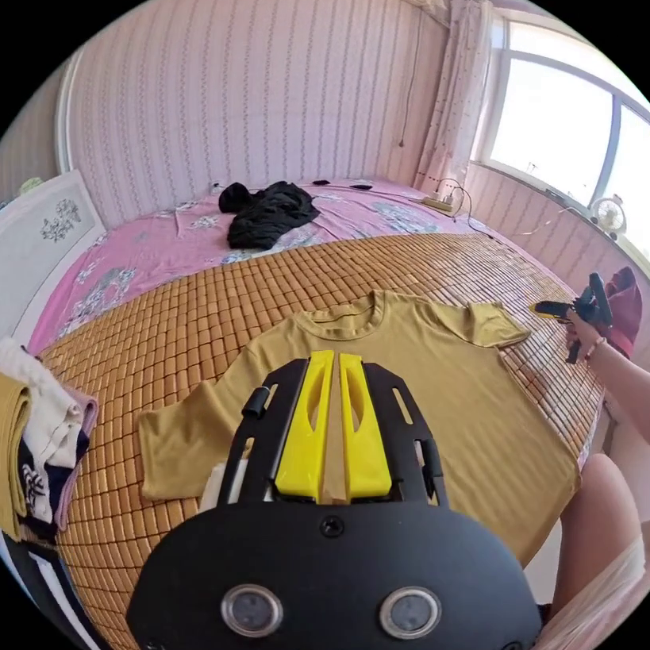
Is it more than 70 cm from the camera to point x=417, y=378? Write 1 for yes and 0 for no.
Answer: 0
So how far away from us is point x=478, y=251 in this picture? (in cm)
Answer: The depth is 68.4 cm.
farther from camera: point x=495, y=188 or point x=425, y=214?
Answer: Farther: point x=495, y=188
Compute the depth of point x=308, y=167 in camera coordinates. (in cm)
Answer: 128.9 cm from the camera.
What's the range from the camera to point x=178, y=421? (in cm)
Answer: Depth: 24.7 cm.
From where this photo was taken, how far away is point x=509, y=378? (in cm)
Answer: It's about 30.2 cm away.
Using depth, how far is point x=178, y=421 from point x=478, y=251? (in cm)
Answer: Approximately 96.5 cm.
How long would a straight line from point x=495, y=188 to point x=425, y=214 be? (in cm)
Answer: About 87.1 cm, straight-line.
